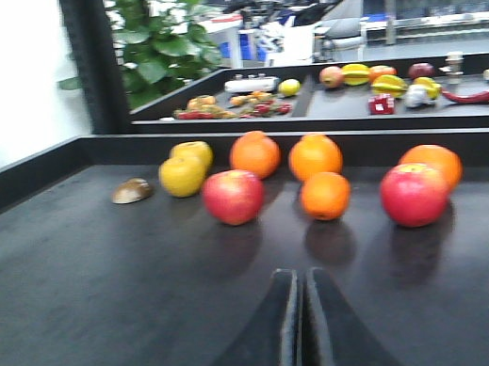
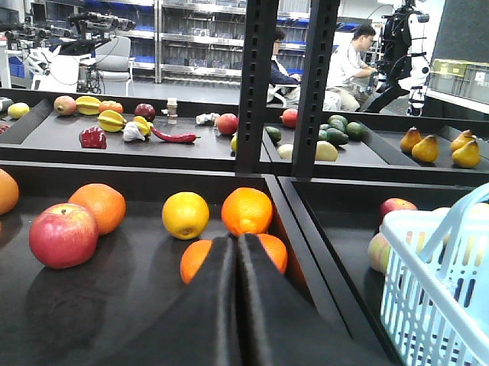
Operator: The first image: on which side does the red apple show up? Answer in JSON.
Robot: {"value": "right"}
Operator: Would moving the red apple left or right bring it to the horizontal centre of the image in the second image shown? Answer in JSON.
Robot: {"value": "right"}
